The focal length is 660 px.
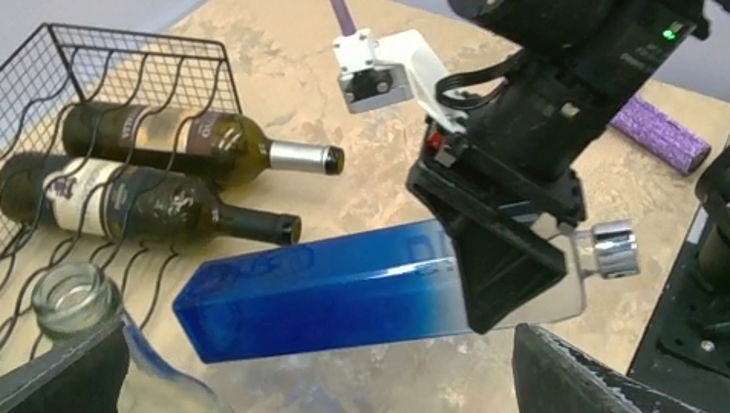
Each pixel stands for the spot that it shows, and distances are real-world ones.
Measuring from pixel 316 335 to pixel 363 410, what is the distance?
0.12 metres

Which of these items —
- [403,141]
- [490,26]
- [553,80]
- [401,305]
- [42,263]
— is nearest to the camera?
[490,26]

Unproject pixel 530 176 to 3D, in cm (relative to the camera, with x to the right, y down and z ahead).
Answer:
(8.8, -1.6, 35.4)

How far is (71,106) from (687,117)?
26.50 inches

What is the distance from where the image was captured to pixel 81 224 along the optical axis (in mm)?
599

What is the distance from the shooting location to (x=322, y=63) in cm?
84.3

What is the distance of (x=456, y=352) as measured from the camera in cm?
55.4

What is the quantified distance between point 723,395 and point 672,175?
0.25m

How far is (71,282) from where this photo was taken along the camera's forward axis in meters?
0.25

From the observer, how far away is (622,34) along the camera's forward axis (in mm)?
308

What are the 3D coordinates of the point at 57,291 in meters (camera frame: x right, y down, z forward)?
(-0.117, 0.032, 0.246)

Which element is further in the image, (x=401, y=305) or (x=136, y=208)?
(x=136, y=208)

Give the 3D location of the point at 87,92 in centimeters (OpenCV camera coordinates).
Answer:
(-34.9, -14.3, 82.5)

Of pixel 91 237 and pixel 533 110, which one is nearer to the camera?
pixel 533 110

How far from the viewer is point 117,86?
2.744ft

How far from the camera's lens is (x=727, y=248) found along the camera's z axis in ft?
1.73

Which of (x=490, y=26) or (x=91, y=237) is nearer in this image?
(x=490, y=26)

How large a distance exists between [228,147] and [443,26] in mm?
388

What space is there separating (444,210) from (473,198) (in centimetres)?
1.9

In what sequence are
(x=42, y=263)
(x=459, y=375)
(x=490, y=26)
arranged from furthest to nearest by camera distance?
(x=42, y=263)
(x=459, y=375)
(x=490, y=26)

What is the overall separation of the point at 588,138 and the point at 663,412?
0.911ft

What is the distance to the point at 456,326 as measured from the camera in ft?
1.35

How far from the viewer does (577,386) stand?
107mm
